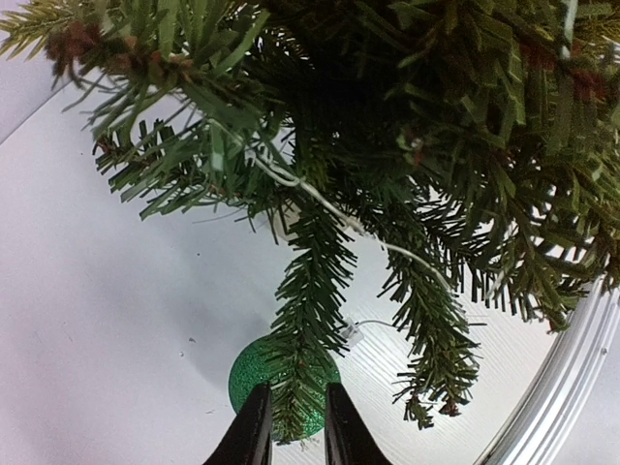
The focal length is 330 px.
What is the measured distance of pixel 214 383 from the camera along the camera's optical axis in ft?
0.919

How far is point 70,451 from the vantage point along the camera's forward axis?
9.22 inches

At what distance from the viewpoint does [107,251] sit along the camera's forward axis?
0.977ft

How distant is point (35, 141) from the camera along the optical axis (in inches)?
12.39

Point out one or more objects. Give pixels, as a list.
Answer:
- small clear bulb (351,332)
- ball (250,372)
- thin white wire (323,201)

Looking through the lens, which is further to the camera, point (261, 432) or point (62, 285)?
point (62, 285)

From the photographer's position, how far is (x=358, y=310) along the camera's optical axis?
1.033 ft

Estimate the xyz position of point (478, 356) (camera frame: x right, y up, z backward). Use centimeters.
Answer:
(20.0, -14.6, -31.6)

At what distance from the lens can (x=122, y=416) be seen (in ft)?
0.843

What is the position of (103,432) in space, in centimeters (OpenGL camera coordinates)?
(-20.0, -20.8, -24.8)

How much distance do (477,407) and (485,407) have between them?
0.046 feet

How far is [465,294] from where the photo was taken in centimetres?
33.2

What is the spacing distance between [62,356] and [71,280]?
0.267 ft

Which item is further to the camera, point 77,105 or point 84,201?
point 77,105

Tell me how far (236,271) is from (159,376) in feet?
0.425

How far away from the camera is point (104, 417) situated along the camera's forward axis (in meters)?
0.253

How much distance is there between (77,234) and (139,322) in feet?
0.383

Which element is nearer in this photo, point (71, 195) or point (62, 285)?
point (62, 285)
